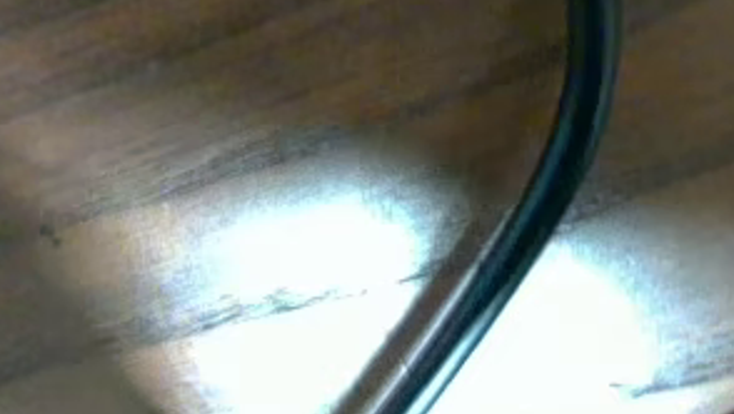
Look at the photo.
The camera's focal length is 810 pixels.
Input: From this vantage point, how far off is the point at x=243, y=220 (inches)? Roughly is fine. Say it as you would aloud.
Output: Three inches
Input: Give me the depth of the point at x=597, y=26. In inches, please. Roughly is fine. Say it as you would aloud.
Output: Three inches
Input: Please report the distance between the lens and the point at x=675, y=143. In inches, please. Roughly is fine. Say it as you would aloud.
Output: Three inches
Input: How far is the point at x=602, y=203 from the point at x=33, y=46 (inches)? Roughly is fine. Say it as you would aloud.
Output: Two inches
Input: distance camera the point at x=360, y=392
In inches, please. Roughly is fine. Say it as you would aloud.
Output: Four inches
